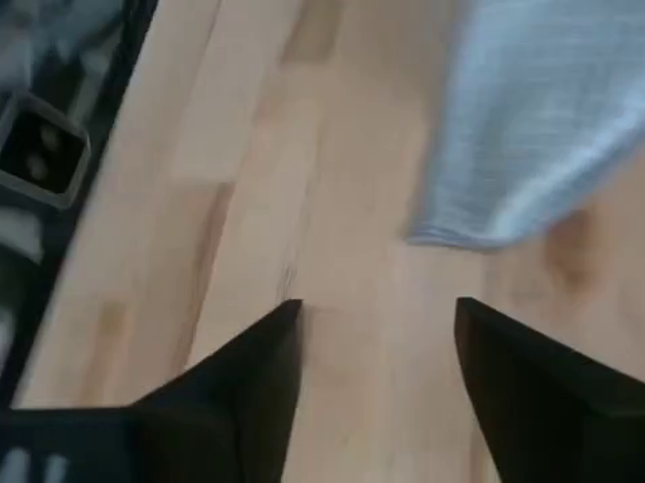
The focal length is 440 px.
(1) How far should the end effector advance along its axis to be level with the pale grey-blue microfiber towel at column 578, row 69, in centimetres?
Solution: 10.4 centimeters.
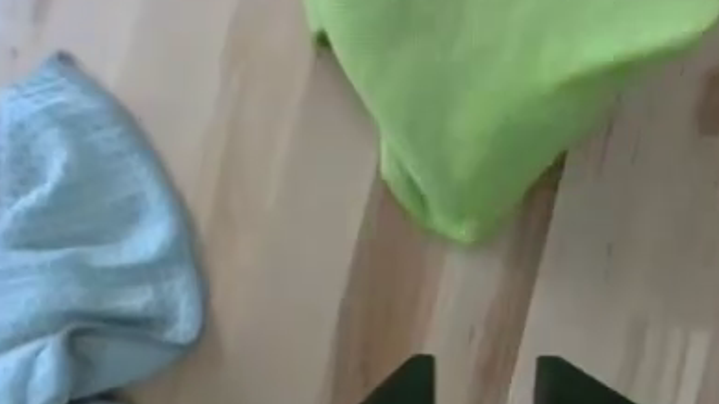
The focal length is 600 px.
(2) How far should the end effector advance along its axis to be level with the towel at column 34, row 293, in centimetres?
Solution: 14.0 centimeters.
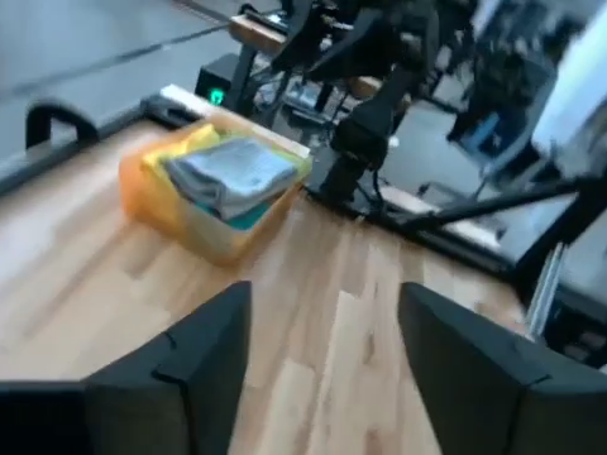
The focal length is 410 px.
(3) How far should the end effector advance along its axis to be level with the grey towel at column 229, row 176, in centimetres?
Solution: 42.0 centimeters.
